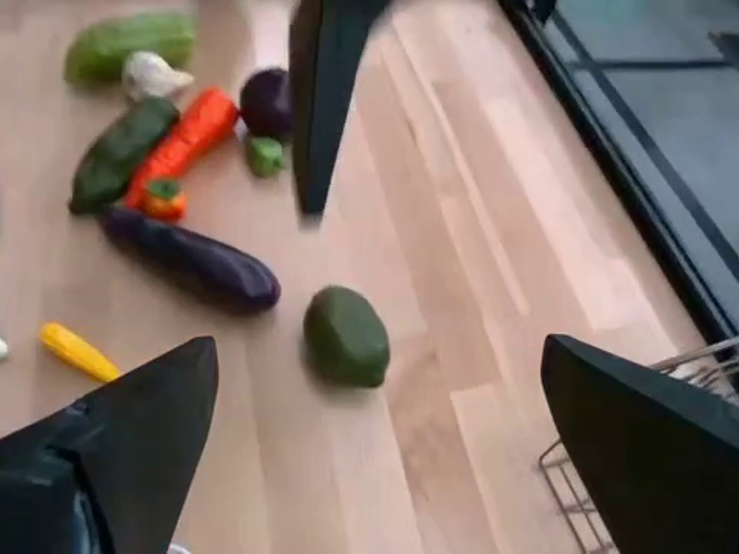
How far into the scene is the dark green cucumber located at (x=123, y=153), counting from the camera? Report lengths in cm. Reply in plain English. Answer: Measured from the camera, the dark green cucumber located at (x=123, y=153) is 39.5 centimeters away.
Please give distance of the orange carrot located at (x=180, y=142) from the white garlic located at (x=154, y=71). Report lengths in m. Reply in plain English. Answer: distance from the orange carrot located at (x=180, y=142) to the white garlic located at (x=154, y=71) is roughly 0.080 meters
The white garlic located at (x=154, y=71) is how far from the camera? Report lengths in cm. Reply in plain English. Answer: Relative to the camera, the white garlic located at (x=154, y=71) sits at a depth of 43.3 centimeters.
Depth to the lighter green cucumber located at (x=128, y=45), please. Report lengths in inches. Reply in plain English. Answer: The lighter green cucumber located at (x=128, y=45) appears at a camera distance of 17.5 inches.
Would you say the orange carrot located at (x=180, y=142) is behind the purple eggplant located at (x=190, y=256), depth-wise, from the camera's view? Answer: Yes
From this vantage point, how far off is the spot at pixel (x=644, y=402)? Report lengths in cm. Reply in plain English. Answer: In this image, the depth of the spot at pixel (x=644, y=402) is roughly 8.0 centimeters.
